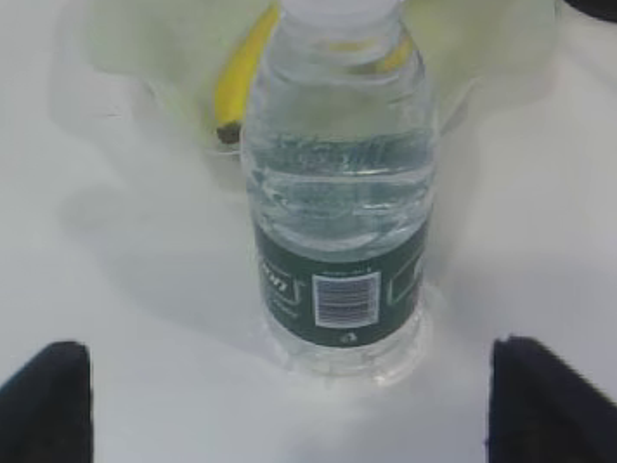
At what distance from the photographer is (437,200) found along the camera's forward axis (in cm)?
37.1

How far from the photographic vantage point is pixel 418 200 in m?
0.253

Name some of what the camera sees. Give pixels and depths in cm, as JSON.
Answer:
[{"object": "bottle", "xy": [340, 141], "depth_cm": 22.7}]

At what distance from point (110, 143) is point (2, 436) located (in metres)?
0.317

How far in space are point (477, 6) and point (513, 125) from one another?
64mm

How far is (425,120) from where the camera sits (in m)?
0.240

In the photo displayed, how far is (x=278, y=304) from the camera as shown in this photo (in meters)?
0.292

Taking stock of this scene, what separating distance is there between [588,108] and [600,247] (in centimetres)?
7.9

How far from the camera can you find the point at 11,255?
360 mm

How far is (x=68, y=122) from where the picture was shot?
405 millimetres

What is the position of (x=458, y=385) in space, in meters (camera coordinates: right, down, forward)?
(0.055, 0.056, 0.320)

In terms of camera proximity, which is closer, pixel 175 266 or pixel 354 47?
pixel 354 47

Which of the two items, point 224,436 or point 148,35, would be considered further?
point 148,35

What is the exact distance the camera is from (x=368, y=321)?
0.938ft

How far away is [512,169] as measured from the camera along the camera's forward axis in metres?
0.380

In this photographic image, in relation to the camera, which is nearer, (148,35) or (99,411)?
(99,411)

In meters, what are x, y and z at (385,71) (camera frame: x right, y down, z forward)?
(0.020, -0.041, 0.219)

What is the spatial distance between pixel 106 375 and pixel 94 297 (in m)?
0.036
